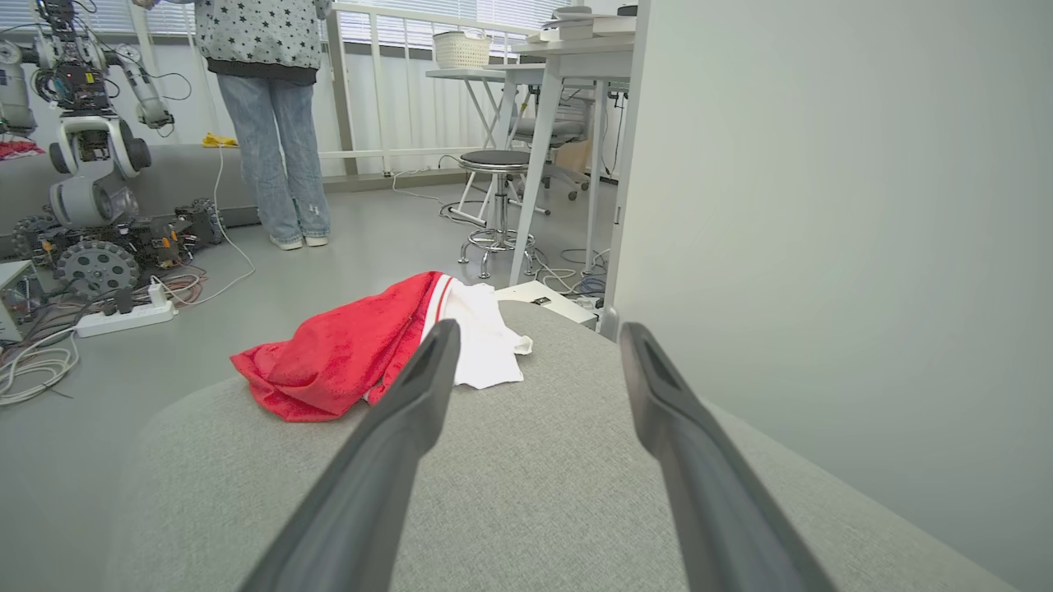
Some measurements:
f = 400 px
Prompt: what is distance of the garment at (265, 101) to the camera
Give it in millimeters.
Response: approx. 1484 millimeters

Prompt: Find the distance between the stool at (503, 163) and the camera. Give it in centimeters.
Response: approx. 141.9 centimeters

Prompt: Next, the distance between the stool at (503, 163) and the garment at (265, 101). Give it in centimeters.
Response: approx. 94.1 centimeters

